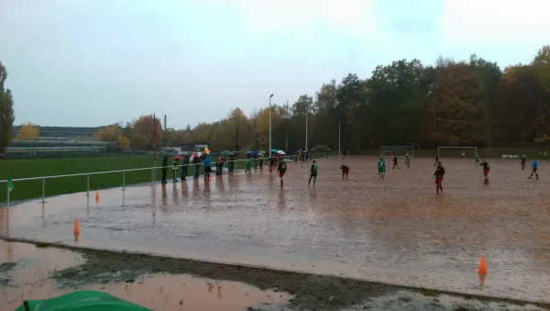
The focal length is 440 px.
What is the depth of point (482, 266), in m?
6.41
